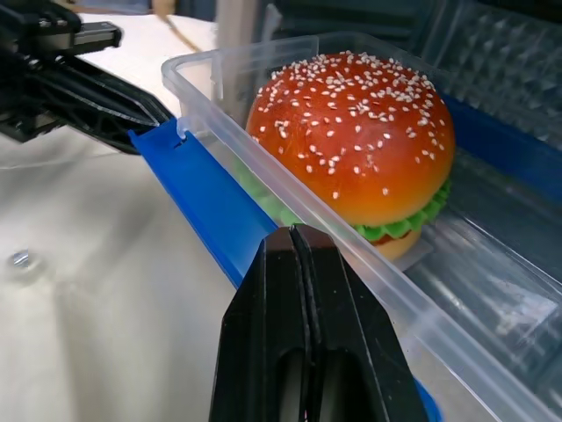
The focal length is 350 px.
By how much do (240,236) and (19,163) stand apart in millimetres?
231

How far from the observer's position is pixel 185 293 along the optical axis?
0.638 feet

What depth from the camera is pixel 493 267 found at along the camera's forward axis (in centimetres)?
19.9

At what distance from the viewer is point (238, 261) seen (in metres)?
0.119

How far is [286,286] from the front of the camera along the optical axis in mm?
66

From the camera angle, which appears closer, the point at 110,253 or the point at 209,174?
the point at 209,174

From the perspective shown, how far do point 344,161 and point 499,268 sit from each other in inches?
4.98

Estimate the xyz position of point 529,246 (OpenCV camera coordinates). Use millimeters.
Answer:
(155, 22, 209)

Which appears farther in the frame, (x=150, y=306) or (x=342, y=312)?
(x=150, y=306)

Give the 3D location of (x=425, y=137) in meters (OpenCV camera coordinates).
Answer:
(0.066, -0.032, 0.153)

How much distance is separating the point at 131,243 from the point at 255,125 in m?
0.116

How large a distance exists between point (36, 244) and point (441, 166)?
9.00 inches

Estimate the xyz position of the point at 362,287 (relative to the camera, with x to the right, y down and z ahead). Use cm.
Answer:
(1.7, 1.5, 6.9)

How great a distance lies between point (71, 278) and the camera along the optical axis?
192 mm

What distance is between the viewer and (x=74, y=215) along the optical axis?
9.05 inches

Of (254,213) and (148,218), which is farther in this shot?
(148,218)

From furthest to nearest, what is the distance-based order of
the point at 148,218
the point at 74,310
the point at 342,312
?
the point at 148,218 > the point at 74,310 > the point at 342,312

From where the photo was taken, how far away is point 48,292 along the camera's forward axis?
183 millimetres

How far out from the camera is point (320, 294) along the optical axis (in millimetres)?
65

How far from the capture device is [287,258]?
0.240 ft

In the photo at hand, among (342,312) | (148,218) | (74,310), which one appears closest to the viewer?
(342,312)

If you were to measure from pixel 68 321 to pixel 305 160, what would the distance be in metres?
0.142

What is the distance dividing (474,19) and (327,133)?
23.4 cm
